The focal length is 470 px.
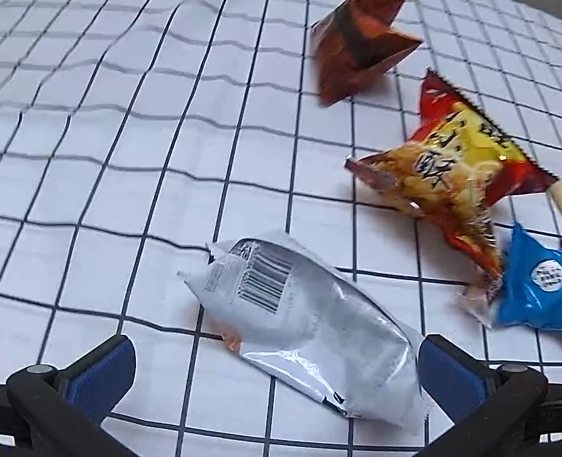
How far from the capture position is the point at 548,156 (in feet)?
1.106

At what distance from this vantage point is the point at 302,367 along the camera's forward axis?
0.214 meters

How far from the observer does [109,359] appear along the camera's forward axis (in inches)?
4.72

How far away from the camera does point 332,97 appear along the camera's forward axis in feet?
1.071

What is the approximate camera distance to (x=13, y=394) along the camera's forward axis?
0.266 feet

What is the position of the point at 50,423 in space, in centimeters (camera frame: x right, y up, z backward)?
(-4.1, -3.5, -7.1)

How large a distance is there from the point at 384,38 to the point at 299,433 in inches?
9.92

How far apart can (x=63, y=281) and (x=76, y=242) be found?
2.4 centimetres

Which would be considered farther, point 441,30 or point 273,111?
point 441,30

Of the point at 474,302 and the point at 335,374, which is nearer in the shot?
the point at 335,374

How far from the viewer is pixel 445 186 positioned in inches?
9.18

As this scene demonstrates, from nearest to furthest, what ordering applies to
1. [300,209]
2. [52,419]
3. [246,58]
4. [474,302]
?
[52,419] < [474,302] < [300,209] < [246,58]

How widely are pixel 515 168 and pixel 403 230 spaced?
0.249ft

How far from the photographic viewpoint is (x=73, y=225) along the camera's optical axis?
0.244 meters

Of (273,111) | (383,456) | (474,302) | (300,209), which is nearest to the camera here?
(383,456)

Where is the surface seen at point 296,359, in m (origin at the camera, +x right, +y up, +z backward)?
(0.007, -0.061, -0.216)

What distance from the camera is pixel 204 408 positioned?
0.201m

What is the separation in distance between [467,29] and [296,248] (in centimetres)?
36.4

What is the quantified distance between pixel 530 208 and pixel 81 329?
0.968 feet

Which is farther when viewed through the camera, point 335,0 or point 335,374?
point 335,0

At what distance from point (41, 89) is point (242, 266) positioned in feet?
0.715

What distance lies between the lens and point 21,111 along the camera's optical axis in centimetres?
28.7

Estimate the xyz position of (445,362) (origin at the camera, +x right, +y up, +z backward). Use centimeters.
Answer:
(4.6, -3.7, -12.2)
